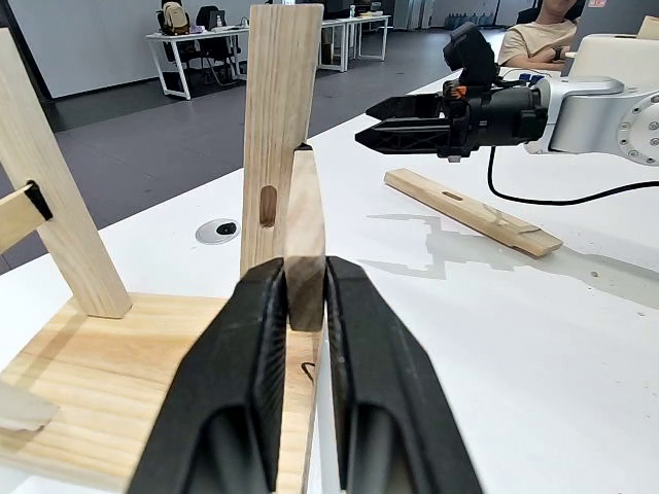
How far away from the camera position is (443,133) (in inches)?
10.68

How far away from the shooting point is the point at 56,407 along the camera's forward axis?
0.22 meters

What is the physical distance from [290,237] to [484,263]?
0.32m

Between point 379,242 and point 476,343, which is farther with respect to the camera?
point 379,242

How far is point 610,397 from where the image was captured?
225mm

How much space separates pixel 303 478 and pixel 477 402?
13.4 centimetres

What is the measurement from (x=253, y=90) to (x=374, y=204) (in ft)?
1.17

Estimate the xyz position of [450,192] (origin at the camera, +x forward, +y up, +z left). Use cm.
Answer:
(44.2, 9.2, -17.9)

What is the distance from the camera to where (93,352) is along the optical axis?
0.846ft

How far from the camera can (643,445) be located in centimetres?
19.9

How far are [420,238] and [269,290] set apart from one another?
13.92 inches

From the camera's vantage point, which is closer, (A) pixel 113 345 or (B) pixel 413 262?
(A) pixel 113 345

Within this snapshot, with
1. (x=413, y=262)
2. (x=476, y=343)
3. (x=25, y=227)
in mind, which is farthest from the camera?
(x=413, y=262)

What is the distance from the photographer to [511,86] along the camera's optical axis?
0.907ft

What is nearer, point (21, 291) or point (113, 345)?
point (113, 345)

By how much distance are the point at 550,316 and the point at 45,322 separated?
483 mm

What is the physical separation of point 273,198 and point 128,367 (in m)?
0.19

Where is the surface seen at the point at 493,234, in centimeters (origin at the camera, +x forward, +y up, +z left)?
(37.9, 2.9, -20.6)

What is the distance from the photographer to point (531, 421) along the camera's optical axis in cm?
21.6

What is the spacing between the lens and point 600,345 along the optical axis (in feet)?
0.85

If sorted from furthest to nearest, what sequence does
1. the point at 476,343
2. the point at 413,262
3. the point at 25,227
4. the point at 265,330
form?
the point at 413,262, the point at 476,343, the point at 25,227, the point at 265,330

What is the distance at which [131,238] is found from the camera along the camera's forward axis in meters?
0.43

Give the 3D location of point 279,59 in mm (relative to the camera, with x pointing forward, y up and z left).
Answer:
(139, 88, 20)
